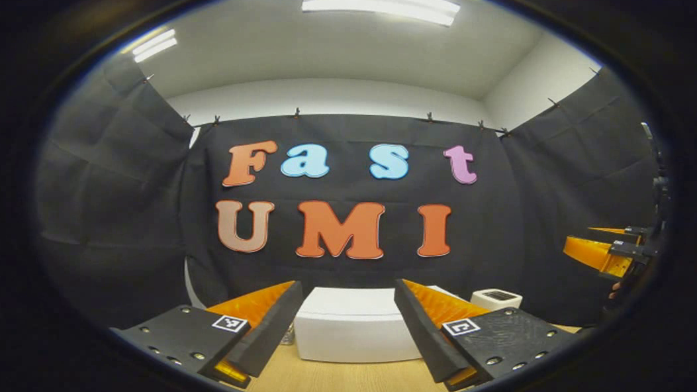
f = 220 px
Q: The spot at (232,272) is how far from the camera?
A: The spot at (232,272) sits about 35.4 inches away.
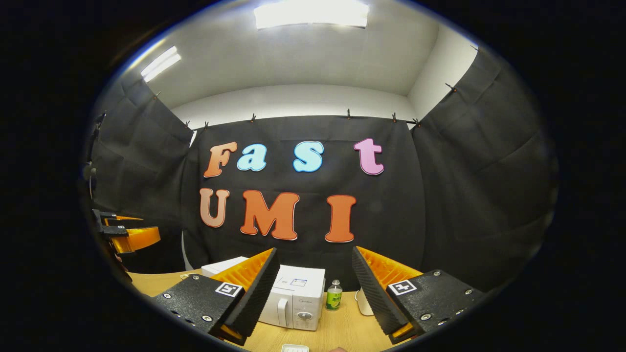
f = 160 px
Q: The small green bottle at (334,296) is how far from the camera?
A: The small green bottle at (334,296) sits about 17.3 inches away.
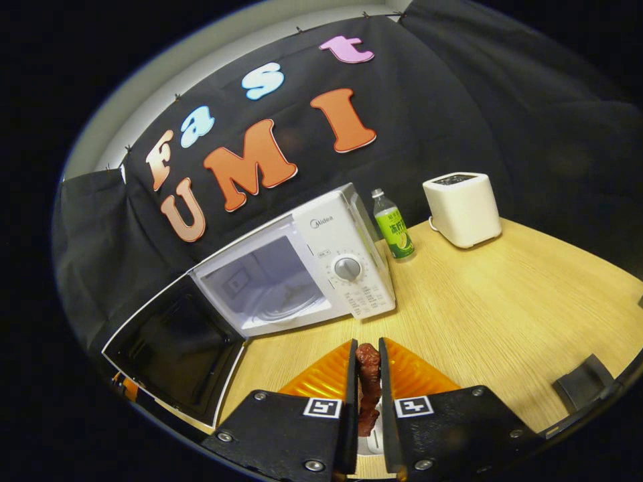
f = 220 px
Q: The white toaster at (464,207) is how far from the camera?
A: The white toaster at (464,207) sits about 14.0 inches away.
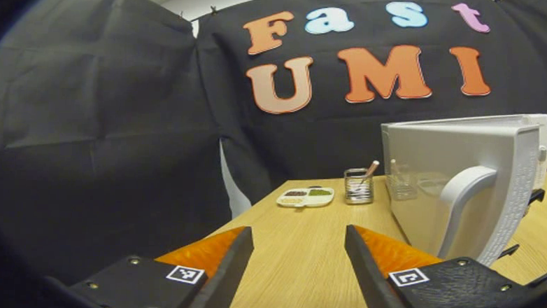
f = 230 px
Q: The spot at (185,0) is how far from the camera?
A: The spot at (185,0) sits about 58.5 inches away.
